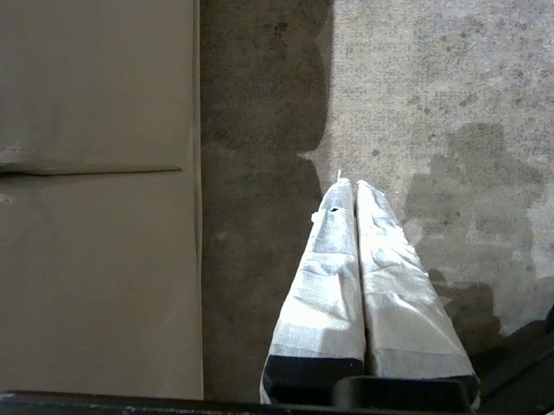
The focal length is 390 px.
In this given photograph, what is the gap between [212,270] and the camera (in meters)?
0.564

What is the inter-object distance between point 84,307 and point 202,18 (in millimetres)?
443

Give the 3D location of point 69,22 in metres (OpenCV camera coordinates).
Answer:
(-0.093, -0.083, 0.184)

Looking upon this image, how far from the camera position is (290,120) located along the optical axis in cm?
52.7

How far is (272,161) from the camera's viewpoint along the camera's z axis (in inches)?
21.11

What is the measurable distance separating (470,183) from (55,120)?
0.479 meters

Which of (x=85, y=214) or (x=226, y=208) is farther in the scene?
(x=226, y=208)

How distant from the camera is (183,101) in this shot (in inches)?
13.62

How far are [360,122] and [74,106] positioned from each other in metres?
0.386

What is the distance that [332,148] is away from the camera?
0.523 m

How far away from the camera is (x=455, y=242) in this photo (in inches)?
20.08

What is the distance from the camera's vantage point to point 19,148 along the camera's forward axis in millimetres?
170

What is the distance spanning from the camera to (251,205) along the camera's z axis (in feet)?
1.795

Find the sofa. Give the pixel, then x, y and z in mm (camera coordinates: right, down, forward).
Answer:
(60,202), at (-106, -2, 201)

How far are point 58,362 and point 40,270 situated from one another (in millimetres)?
45

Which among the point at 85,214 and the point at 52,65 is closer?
the point at 52,65

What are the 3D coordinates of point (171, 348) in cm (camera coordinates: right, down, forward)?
(-8.5, 11.6, 32.3)

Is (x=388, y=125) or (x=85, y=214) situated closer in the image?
(x=85, y=214)
